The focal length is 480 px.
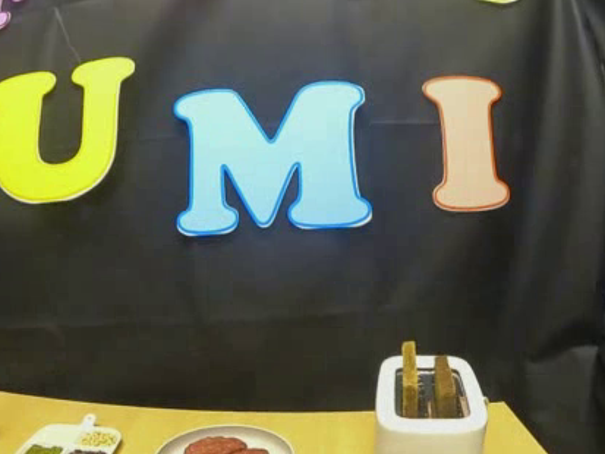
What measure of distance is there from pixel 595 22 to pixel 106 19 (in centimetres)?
105.8

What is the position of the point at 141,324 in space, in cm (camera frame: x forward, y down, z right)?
(84.9, 20.3, -30.9)

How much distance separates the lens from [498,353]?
0.841 metres

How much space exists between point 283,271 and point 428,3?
689 millimetres

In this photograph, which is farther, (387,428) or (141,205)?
(141,205)

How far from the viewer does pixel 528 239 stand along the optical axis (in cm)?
84.0

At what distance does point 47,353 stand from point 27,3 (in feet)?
2.928

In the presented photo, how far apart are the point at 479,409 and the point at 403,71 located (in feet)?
2.300

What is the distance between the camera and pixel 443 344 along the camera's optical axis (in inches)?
33.10

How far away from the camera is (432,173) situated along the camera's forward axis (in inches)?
33.47

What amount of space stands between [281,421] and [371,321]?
0.856 ft

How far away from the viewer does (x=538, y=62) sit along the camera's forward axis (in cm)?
86.3

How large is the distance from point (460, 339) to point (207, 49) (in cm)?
79.9

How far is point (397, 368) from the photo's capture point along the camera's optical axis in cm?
57.3

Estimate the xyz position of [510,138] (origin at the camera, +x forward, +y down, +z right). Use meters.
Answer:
(0.854, -0.207, 0.403)

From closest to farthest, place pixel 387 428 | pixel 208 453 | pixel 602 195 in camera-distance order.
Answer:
pixel 387 428 < pixel 208 453 < pixel 602 195

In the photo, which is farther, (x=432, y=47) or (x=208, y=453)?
(x=432, y=47)

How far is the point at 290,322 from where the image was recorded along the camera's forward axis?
84.4 centimetres

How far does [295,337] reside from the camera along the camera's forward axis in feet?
2.767

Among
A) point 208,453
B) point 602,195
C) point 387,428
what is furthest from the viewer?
point 602,195

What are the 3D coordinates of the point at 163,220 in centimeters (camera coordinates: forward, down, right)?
(85.0, -1.8, -25.6)

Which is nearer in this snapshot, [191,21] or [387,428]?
[387,428]

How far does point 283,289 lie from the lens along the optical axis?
2.776 feet
